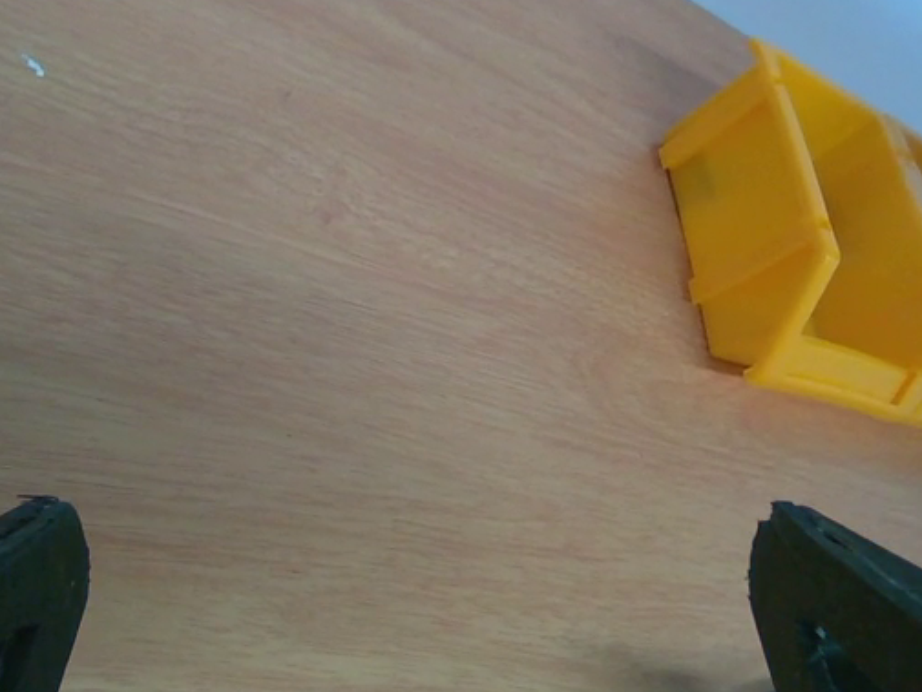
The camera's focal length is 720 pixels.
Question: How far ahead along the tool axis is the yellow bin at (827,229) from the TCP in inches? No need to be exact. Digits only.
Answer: 9

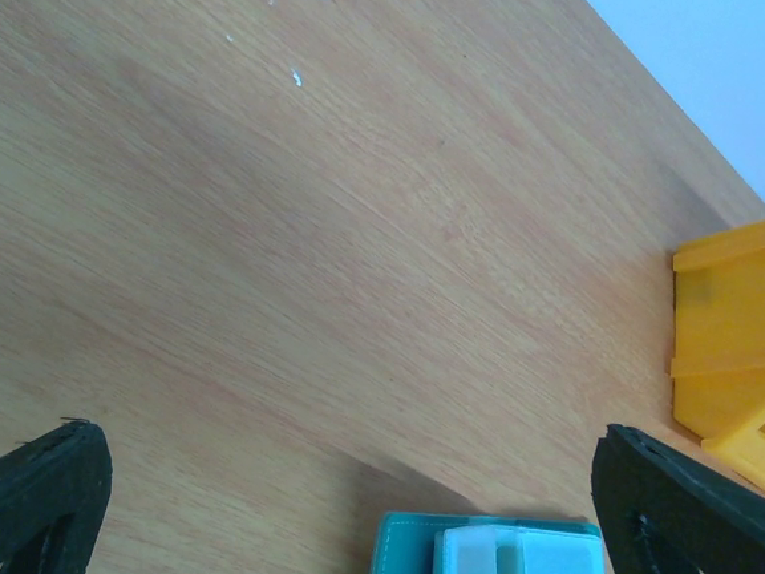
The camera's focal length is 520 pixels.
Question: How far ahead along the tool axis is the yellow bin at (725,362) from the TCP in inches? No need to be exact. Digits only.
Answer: 8

